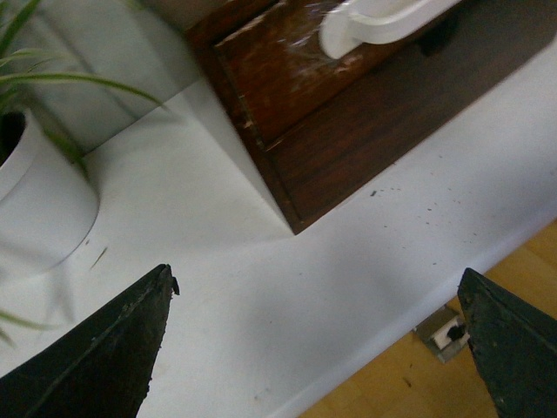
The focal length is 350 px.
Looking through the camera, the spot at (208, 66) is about 8 inches away.
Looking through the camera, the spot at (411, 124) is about 13 inches away.
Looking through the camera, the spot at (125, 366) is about 3 inches away.
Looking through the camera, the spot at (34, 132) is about 15 inches away.
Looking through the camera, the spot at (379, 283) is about 11 inches away.
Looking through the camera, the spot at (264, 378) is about 11 inches away.
